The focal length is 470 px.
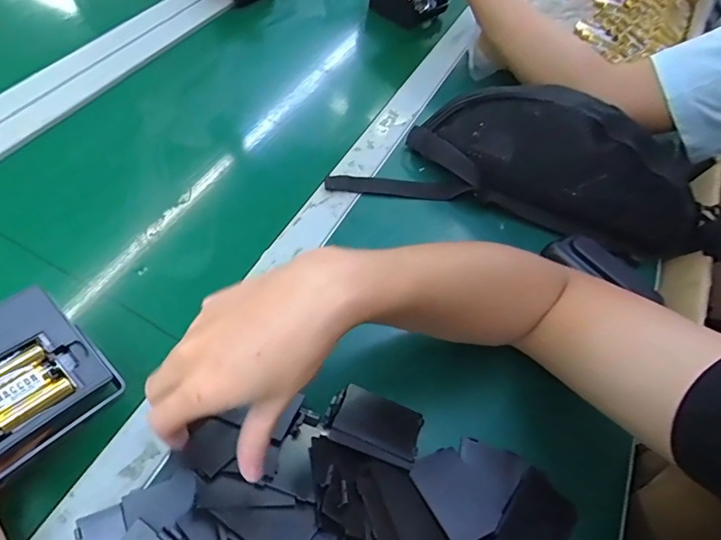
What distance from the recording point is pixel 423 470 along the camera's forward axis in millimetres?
327

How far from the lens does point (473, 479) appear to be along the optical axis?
1.106 feet

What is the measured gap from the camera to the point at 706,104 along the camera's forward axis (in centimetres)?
54.2

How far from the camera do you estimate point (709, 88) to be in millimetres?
528

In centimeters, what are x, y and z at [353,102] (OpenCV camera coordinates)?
(-1.1, -20.2, 58.0)

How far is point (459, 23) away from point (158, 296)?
22.47 inches

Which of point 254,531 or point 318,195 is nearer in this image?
point 254,531

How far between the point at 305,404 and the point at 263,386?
10.9 cm

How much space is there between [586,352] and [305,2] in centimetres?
69.5

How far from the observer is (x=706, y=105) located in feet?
1.781

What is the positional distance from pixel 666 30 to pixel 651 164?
0.411 metres

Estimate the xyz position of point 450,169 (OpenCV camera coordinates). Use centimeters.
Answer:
(9.2, -10.6, 51.9)

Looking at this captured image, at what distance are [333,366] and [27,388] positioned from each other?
0.210m

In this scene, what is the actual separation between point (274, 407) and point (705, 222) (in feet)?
1.450

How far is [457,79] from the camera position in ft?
2.172

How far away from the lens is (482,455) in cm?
35.2

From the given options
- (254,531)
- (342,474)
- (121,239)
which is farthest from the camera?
(121,239)

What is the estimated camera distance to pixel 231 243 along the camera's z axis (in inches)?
17.36

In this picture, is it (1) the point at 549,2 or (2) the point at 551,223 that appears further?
(1) the point at 549,2

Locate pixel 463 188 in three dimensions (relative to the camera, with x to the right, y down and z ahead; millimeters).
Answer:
(105, -84, 512)

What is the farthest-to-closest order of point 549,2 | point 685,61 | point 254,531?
point 549,2 > point 685,61 > point 254,531

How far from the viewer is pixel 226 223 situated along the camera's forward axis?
0.444m

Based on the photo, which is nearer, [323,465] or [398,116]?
[323,465]
